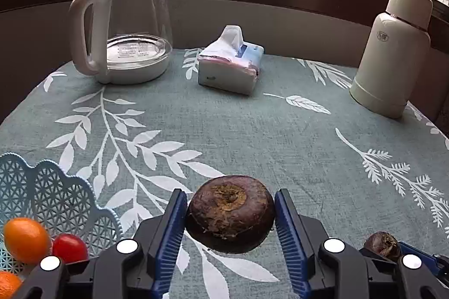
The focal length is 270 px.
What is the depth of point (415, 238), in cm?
22.4
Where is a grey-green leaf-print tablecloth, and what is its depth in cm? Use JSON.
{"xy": [274, 141], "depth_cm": 33.5}
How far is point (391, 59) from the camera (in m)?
0.402
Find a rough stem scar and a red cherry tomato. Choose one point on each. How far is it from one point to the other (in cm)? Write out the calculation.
Rough stem scar: at (231, 196), depth ~ 11.9 cm
Red cherry tomato: at (70, 247), depth ~ 14.9 cm
Difference in the image plane ~ 12.4 cm
Depth difference = 14.9 - 11.9 = 3.0 cm
Total distance = sqrt(difference in the image plane**2 + depth difference**2) = sqrt(12.4**2 + 3.0**2) = 12.8 cm
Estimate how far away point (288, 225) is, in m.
0.094
